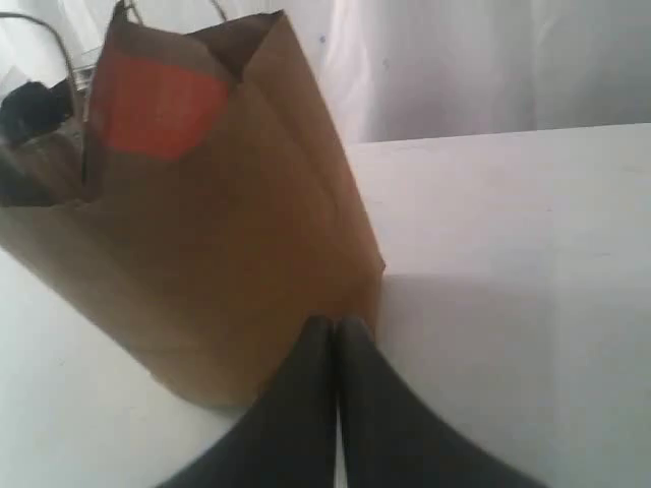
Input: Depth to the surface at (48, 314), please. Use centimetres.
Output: around 59.8 centimetres
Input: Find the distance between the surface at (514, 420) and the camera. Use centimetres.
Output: around 36.3 centimetres
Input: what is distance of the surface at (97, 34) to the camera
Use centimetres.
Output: around 101.0 centimetres
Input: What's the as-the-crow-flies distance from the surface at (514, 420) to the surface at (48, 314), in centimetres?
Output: around 51.9 centimetres
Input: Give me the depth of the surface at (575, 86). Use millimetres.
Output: around 709 millimetres
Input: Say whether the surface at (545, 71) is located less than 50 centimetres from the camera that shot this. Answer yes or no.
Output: no
